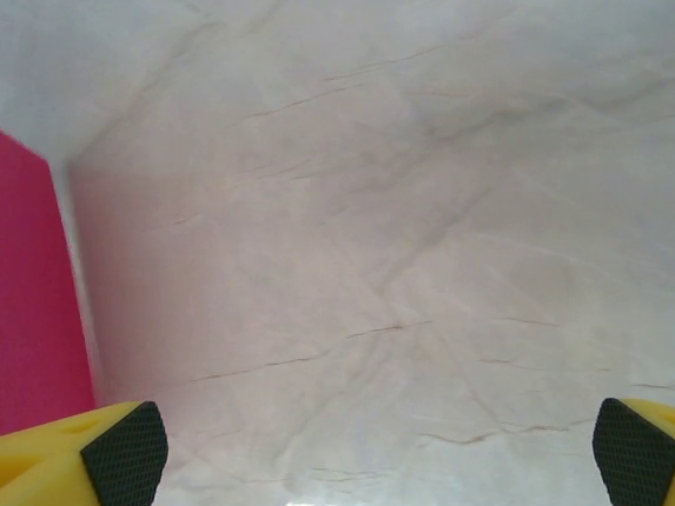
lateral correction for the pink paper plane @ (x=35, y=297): left
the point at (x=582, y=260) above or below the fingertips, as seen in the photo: above
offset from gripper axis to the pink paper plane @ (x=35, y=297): left 16.0 centimeters, down 4.2 centimeters
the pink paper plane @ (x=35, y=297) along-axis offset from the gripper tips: 11.5 centimeters
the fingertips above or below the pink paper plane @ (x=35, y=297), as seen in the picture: below
